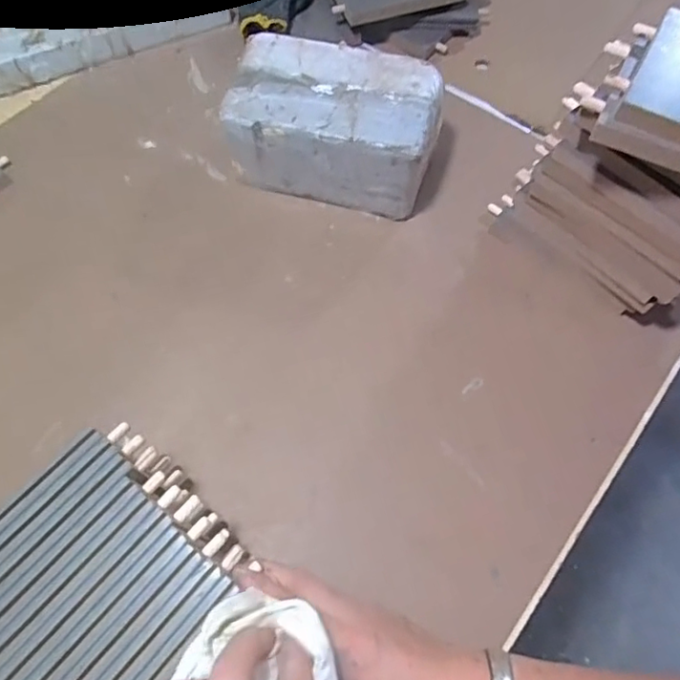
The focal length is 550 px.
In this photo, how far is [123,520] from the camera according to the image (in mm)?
344

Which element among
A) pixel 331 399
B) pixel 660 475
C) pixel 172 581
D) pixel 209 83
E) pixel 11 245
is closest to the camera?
pixel 172 581

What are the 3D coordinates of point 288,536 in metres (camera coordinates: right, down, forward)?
(-0.042, 0.160, 0.447)

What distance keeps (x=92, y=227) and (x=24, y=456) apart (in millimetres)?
245

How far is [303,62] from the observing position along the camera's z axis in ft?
1.795

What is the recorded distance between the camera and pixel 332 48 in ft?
1.816

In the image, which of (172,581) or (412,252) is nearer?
(172,581)

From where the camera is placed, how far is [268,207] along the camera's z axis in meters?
0.595

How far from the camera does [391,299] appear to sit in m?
0.546

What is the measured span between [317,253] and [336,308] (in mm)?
68

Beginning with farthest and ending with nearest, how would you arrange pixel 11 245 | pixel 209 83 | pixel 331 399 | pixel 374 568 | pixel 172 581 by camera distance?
pixel 209 83, pixel 11 245, pixel 331 399, pixel 374 568, pixel 172 581

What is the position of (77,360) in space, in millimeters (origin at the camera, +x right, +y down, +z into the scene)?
(-248, 19, 518)

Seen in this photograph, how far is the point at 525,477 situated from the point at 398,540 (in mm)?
120

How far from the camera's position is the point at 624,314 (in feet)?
1.740

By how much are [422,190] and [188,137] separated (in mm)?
282

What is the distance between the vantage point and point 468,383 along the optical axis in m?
0.504

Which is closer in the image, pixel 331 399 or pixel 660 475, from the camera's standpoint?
pixel 331 399

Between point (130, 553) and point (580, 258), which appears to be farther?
point (580, 258)

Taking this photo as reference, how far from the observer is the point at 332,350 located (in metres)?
0.519

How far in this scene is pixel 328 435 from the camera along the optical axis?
0.481 meters

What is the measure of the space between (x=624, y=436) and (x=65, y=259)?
1.839 feet

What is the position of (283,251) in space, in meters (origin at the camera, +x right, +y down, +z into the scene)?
(-0.059, -0.092, 0.570)

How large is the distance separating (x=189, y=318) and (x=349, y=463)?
0.698 feet
